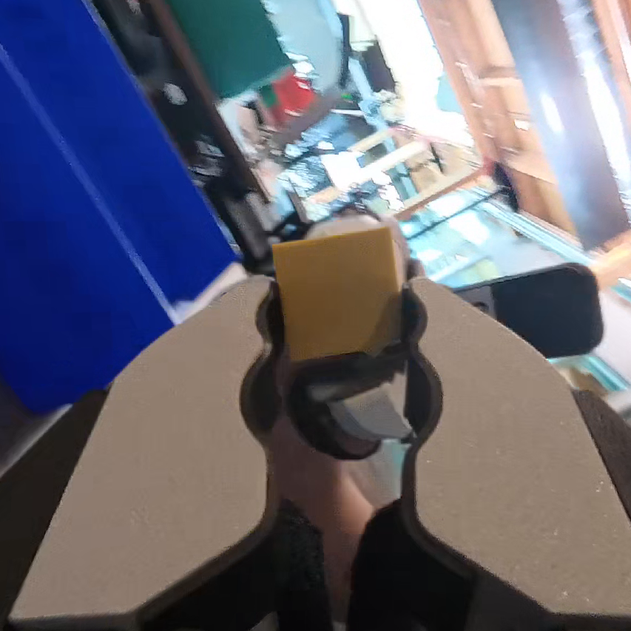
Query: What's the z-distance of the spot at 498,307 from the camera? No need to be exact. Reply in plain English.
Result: About 29 centimeters.
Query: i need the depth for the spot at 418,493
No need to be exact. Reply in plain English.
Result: Its depth is about 7 centimeters.
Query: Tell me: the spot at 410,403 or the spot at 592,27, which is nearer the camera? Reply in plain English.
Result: The nearer one is the spot at 410,403.
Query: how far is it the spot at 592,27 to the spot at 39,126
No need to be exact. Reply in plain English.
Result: Roughly 415 centimeters.
